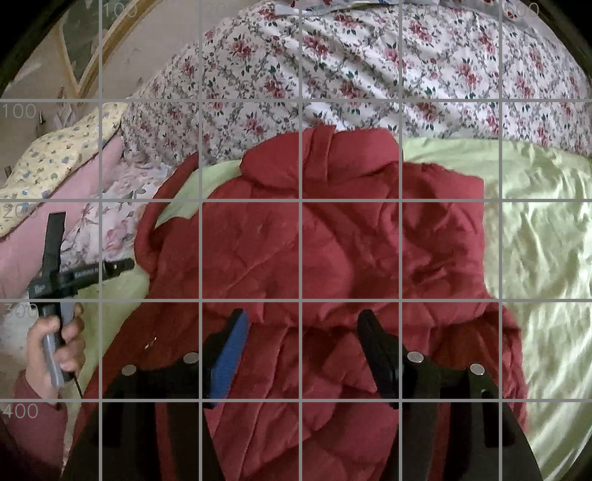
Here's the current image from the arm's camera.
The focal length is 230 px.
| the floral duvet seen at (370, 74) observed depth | 0.296m. |
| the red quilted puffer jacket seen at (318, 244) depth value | 0.229m. |
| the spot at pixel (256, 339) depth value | 0.203m. |
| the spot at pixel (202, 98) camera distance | 0.396m. |
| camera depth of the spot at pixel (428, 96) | 0.284m. |
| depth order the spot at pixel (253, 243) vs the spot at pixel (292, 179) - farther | The spot at pixel (292, 179). |
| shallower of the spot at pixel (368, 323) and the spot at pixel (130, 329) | The spot at pixel (368, 323). |
